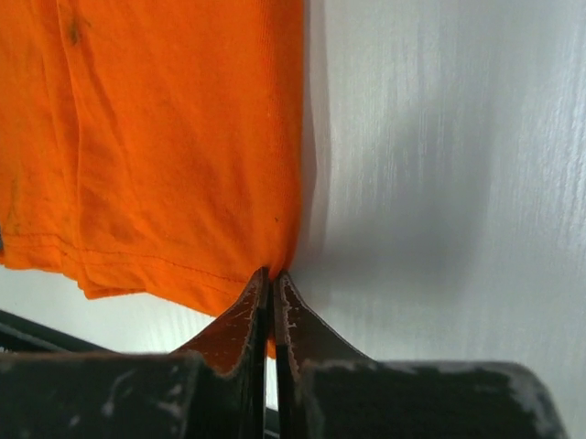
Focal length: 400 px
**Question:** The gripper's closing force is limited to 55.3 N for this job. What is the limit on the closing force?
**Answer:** The closing force is limited to 55.3 N.

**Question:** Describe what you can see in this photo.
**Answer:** A piece of orange fabric with a stitched hem lies on a smooth, silvery-grey surface. Dark gripper fingers come in from the bottom and meet at the fabric's edge. A soft shadow falls on the surface to the right.

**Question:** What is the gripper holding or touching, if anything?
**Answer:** The tips of the gripper are at the lower edge of the orange fabric and appear to be pinching it.

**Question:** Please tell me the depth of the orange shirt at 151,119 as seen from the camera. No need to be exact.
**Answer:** About 15cm.

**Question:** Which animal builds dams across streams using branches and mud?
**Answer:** The beaver.

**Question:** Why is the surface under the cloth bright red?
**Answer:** It isn't red; it's silvery grey.

